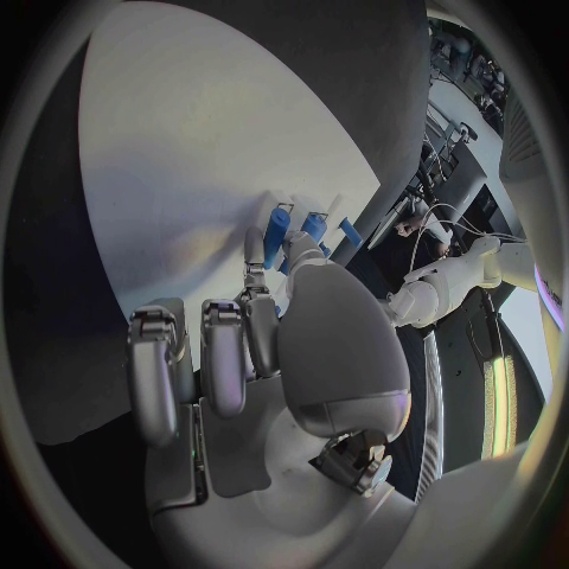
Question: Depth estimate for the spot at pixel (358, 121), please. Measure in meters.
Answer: The spot at pixel (358, 121) sits about 0.112 m away.

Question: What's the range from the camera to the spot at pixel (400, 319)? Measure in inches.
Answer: I'd estimate 11.7 in.

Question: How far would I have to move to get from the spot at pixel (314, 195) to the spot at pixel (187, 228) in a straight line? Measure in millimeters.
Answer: Somewhere around 122 mm.

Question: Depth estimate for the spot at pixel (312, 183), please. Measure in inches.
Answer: That's 5.4 in.

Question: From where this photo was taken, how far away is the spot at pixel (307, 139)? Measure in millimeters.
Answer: 98 mm from the camera.

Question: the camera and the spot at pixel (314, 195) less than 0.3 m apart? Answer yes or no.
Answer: yes

